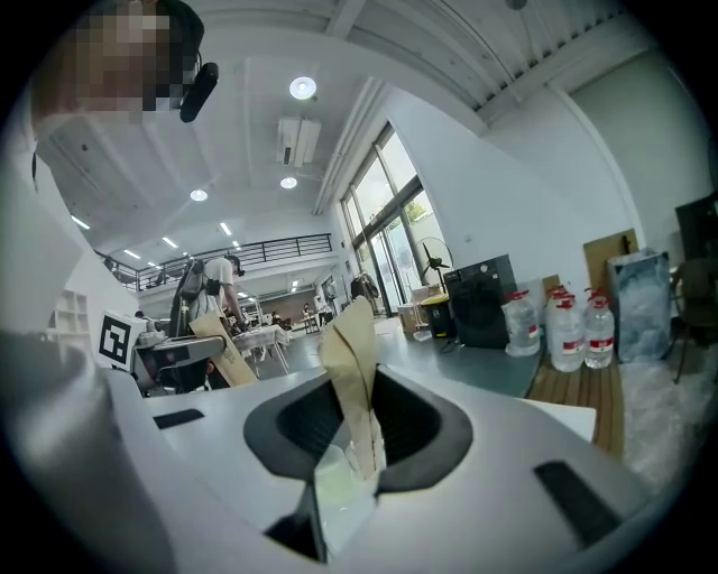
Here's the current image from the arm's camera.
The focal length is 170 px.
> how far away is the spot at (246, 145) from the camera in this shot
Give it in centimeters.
351.8 centimeters.
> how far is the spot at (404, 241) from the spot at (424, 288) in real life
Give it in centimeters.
135.7 centimeters.
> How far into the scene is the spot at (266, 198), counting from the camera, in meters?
5.757 meters.
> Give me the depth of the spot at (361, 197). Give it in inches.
189.1 inches.
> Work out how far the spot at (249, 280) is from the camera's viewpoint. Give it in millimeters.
5498 millimeters.
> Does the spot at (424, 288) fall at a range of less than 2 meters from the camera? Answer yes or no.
No.
